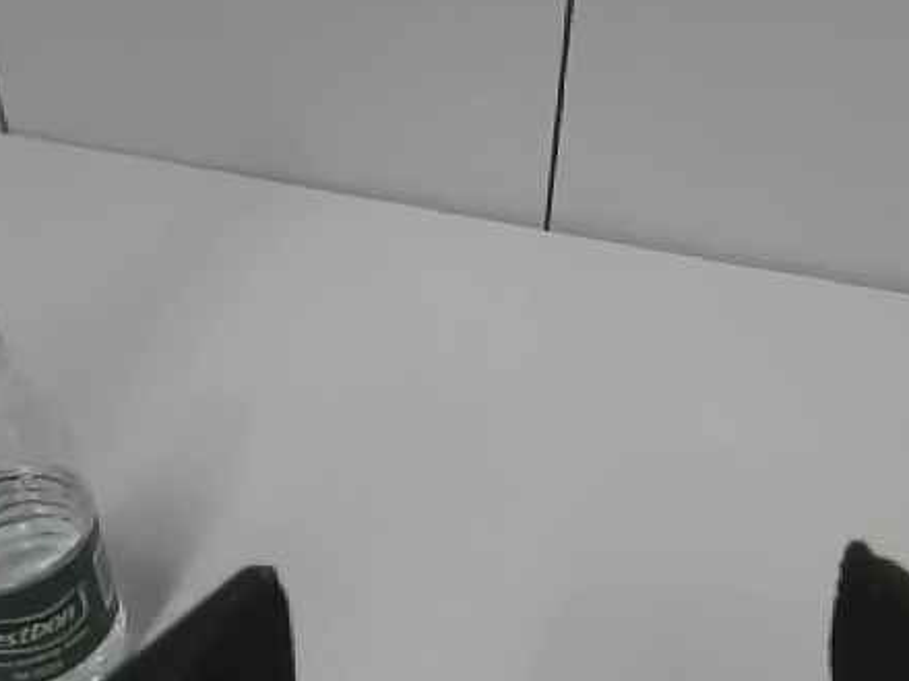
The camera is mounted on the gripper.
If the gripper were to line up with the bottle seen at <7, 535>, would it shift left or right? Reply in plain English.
That's left.
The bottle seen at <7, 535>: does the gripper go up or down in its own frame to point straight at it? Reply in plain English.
Move the gripper down.
